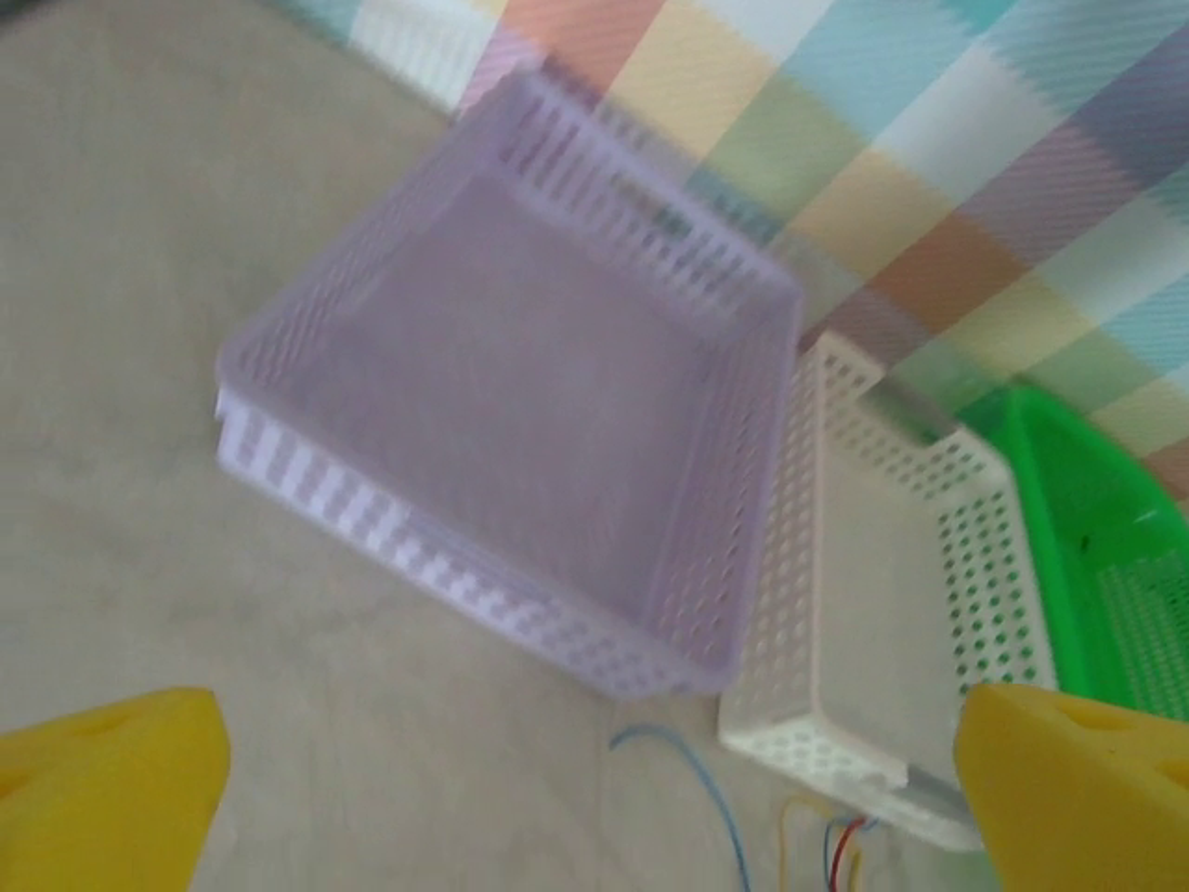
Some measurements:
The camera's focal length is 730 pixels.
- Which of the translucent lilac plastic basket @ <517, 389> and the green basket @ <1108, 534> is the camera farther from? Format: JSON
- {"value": "green basket"}
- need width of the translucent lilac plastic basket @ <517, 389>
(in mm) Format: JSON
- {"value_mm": 250}
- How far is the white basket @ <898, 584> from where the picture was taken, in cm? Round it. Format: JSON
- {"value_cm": 55}
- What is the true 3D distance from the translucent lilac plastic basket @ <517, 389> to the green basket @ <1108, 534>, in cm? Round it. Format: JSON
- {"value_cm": 63}
